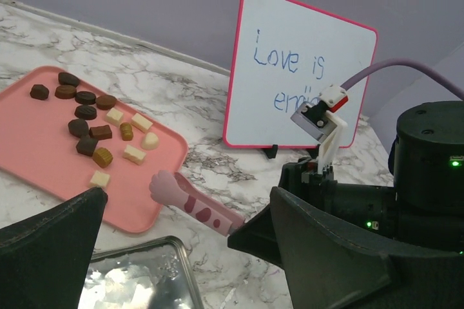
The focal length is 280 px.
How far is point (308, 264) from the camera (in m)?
0.099
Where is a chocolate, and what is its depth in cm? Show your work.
Position in the image: (86, 112)
Edges: (75, 112), (96, 112)
Size in the image = 96 − 75 = 21 px
Real size ≈ 3.4 cm
Depth = focal length × real size ÷ size in the image = 280 × 3.4 ÷ 21 = 45.3 cm
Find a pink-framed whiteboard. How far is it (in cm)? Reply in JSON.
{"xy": [302, 48], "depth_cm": 58.6}
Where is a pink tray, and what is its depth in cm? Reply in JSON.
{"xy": [11, 132], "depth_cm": 41.2}
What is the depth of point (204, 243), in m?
0.442
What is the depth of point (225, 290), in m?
0.412
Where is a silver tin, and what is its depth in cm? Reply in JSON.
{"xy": [139, 278], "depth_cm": 37.0}
